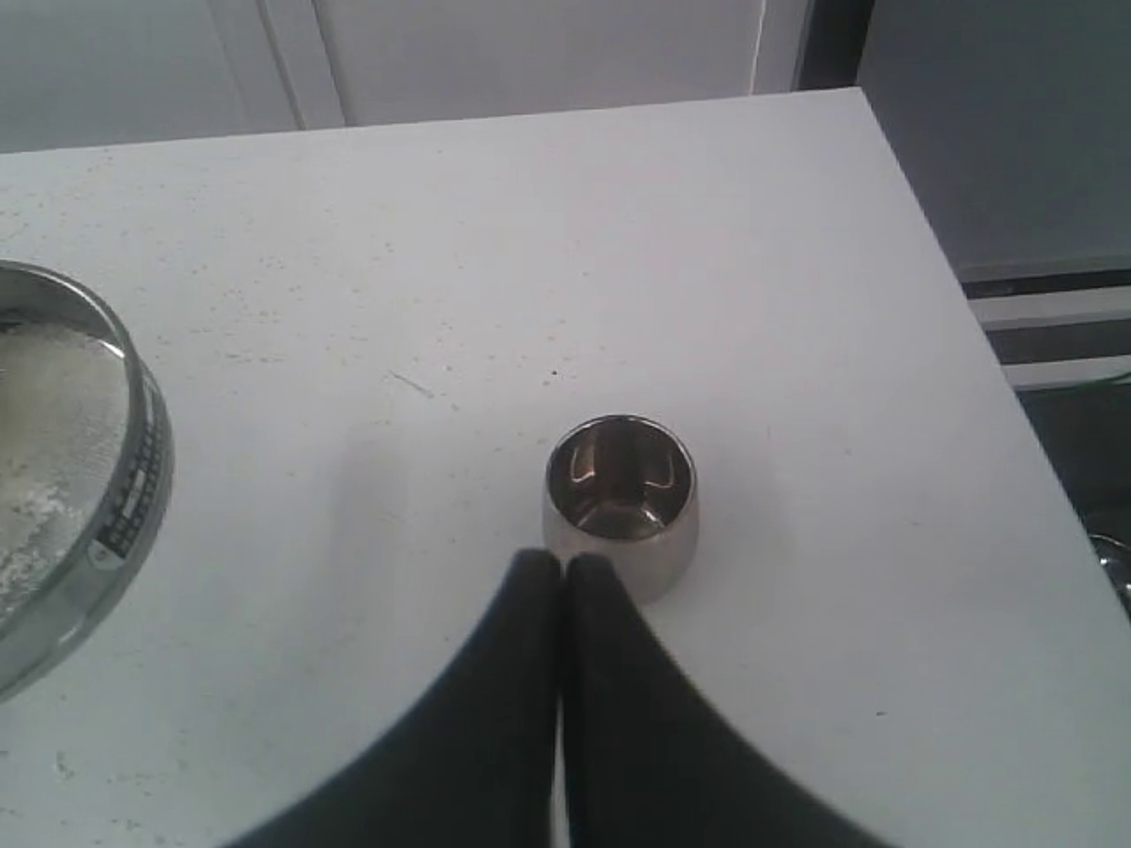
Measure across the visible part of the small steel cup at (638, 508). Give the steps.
Actual size: about 6.8 cm
Opposite edges: (543, 508), (697, 508)
Size in pixels = 697 - 543 = 154 px
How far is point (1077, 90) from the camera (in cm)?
90.6
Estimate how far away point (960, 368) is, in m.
0.504
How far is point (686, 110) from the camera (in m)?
0.683
